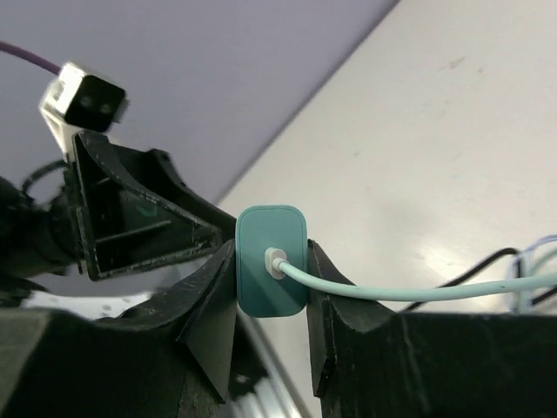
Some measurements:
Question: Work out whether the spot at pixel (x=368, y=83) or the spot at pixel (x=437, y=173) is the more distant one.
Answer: the spot at pixel (x=368, y=83)

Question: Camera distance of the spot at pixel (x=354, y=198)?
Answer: about 54.7 centimeters

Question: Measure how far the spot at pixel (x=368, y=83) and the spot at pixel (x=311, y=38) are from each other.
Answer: about 15.7 centimeters

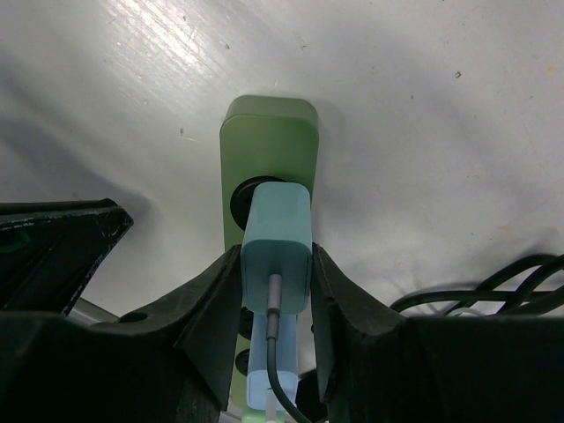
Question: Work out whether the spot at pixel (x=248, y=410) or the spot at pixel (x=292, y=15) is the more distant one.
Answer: the spot at pixel (x=248, y=410)

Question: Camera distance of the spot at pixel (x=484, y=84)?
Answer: about 16.7 centimeters

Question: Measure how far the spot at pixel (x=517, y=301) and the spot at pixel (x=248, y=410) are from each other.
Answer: about 17.9 centimeters

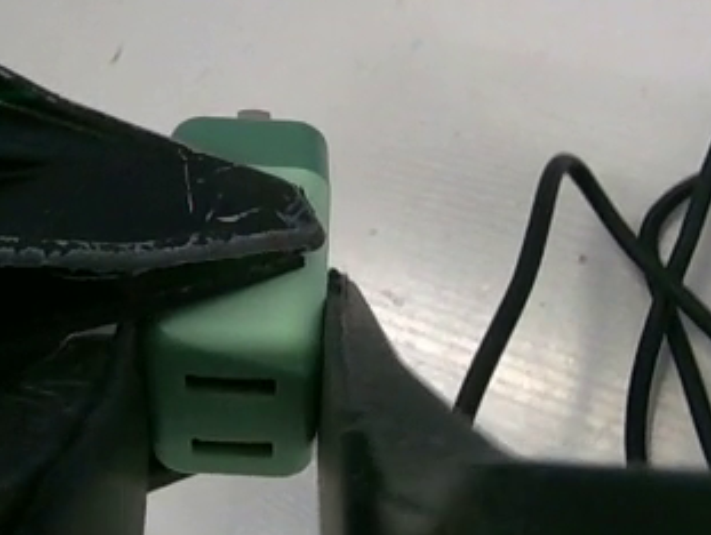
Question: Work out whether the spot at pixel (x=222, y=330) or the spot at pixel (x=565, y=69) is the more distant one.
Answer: the spot at pixel (x=565, y=69)

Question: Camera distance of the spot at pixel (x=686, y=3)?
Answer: about 37.6 centimeters

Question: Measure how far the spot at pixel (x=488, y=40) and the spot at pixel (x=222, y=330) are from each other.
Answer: about 31.5 centimeters

